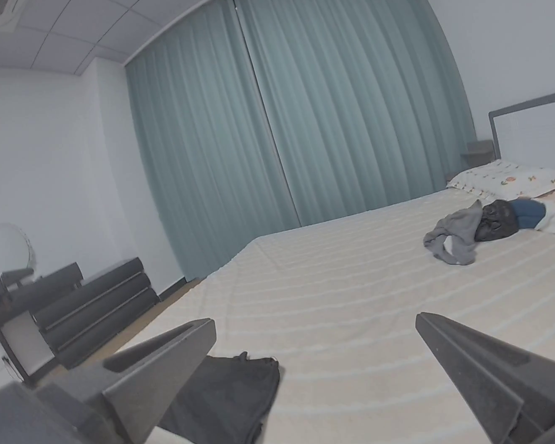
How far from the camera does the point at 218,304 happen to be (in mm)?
836

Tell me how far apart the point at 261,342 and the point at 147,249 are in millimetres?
2209

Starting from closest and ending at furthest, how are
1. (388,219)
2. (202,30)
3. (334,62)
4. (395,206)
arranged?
(388,219)
(395,206)
(334,62)
(202,30)

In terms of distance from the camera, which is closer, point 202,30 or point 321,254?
point 321,254

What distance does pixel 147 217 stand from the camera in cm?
233.4

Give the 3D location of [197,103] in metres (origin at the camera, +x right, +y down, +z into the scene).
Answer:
(-0.834, -1.172, 1.982)

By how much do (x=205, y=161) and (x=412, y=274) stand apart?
206.3cm

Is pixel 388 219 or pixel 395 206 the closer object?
pixel 388 219

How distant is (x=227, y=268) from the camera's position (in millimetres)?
1285

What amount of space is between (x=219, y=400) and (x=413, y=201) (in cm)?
143.5

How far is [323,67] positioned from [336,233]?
4.554 ft

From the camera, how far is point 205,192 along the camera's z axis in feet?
7.264

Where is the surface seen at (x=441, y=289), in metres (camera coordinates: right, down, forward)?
(0.412, 0.180, 0.448)

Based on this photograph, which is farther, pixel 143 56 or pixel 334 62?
pixel 143 56

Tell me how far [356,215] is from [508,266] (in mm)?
1075

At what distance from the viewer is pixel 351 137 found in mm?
1636

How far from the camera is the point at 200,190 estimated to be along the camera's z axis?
2.226 metres

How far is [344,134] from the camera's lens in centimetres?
164.8

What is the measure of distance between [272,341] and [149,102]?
108.96 inches

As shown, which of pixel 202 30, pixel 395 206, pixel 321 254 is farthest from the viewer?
pixel 202 30

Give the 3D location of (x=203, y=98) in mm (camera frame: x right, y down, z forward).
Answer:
(-765, -1202, 1947)

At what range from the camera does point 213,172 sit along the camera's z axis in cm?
212.4

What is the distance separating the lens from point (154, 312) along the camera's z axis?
79.80 inches
